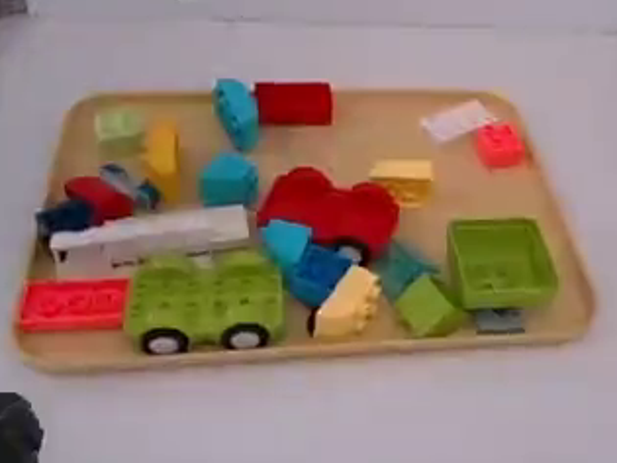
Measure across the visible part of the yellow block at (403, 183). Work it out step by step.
Actual size: about 3.9 cm
Edge pixels: (379, 183), (431, 183)
Apparent size = 431 - 379 = 52 px
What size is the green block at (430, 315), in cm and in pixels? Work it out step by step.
Actual size: about 3.8 cm
Edge pixels: (408, 289), (446, 333)
Apparent size = sqrt((446 - 408)^2 + (333 - 289)^2) = 58 px
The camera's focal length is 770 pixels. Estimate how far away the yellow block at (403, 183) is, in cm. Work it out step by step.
Depth = focal length * actual size / apparent size = 770 * 3.9 / 52 = 57.8 cm
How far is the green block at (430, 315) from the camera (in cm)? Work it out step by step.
Depth = focal length * actual size / apparent size = 770 * 3.8 / 58 = 50.4 cm
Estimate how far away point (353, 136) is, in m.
0.650
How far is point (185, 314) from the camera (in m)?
0.470
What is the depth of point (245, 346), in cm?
47.4
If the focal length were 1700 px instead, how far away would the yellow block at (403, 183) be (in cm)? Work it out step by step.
Depth = focal length * actual size / apparent size = 1700 * 3.9 / 52 = 127.5 cm
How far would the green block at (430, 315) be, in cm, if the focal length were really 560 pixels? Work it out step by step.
Depth = focal length * actual size / apparent size = 560 * 3.8 / 58 = 36.7 cm
